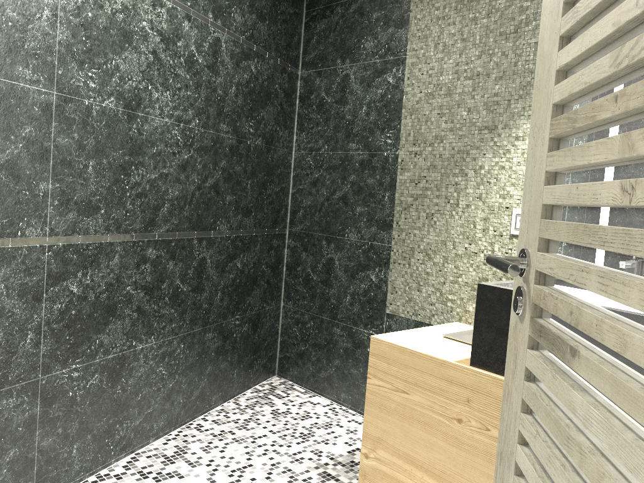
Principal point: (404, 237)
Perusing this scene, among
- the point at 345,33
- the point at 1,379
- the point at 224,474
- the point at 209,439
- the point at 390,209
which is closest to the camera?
the point at 1,379

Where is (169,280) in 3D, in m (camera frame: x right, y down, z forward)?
(-1.20, 0.22, 2.80)

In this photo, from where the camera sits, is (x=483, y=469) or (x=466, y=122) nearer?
(x=483, y=469)

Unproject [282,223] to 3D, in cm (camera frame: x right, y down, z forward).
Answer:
(-86, -10, 387)

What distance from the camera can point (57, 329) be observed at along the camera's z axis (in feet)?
7.18

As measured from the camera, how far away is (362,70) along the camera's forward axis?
346cm

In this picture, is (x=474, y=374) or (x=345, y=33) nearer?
(x=474, y=374)

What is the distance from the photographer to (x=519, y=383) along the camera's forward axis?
114 centimetres

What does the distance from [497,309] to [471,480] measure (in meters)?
0.66

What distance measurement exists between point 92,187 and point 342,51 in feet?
6.16

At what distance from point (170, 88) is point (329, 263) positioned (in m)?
1.47

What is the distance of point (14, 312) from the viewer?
6.57 feet

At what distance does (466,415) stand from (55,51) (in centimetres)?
206

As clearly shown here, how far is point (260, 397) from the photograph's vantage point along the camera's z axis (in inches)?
140

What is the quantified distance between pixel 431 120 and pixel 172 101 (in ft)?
4.41

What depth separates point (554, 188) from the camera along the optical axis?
40.5 inches

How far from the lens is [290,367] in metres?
3.91

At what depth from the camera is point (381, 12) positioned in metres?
3.35

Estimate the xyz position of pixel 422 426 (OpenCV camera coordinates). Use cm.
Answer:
(7, 77, 224)

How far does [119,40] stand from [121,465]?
1.91 meters

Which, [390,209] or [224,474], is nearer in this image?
[224,474]

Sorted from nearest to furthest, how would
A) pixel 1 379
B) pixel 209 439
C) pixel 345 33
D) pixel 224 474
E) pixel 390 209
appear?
pixel 1 379 < pixel 224 474 < pixel 209 439 < pixel 390 209 < pixel 345 33

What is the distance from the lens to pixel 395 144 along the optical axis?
3.25 meters
